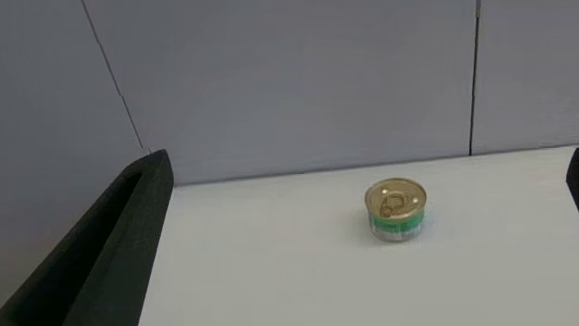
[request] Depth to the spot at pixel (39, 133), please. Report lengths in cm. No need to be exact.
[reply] 67 cm
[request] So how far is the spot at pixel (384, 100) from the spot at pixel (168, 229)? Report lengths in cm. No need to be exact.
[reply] 29 cm
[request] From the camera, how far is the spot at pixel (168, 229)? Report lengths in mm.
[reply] 630 mm
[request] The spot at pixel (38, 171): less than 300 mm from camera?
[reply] nope
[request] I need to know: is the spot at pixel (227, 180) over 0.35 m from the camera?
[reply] yep
